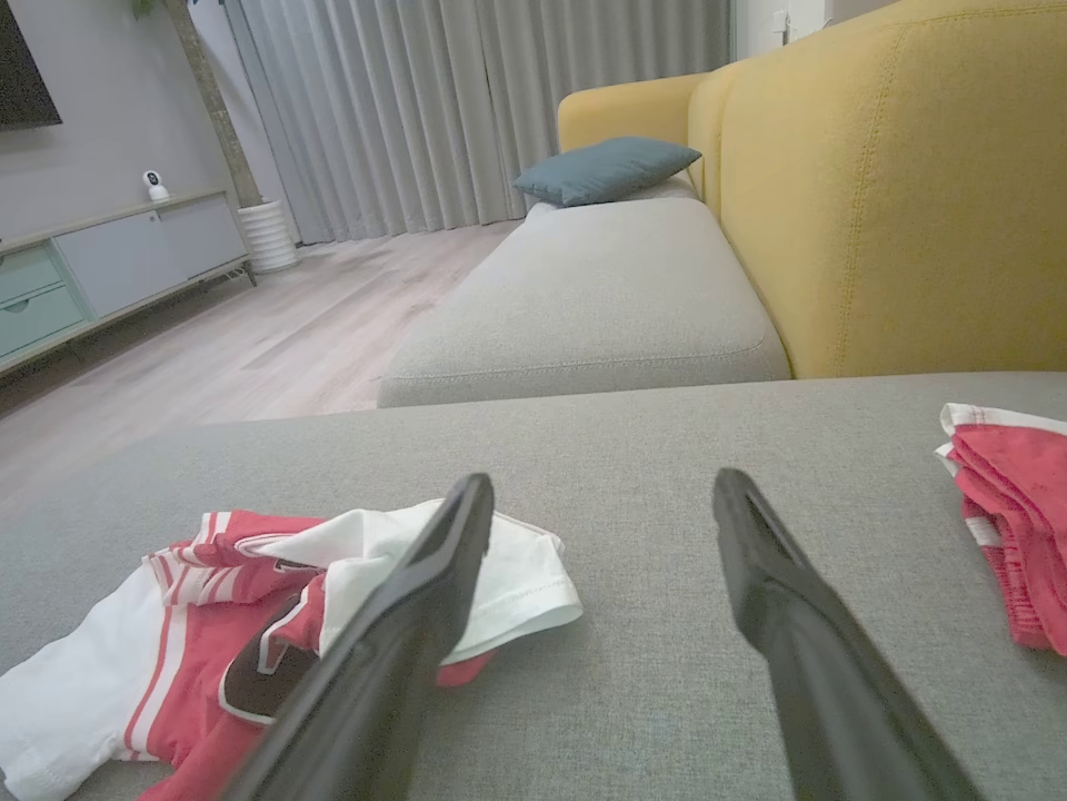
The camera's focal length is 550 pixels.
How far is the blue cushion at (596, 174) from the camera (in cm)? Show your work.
True span ≈ 52.2 cm
Opposite edges: (528, 194), (686, 148)
Span in pixels = √((686 - 528)² + (194 - 148)²) = 165 px
Distance from the camera = focal length × true span / span in pixels = 550 × 52.2 / 165 = 174.0 cm
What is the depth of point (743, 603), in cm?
8.7
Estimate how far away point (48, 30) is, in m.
2.158
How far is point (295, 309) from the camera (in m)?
2.408
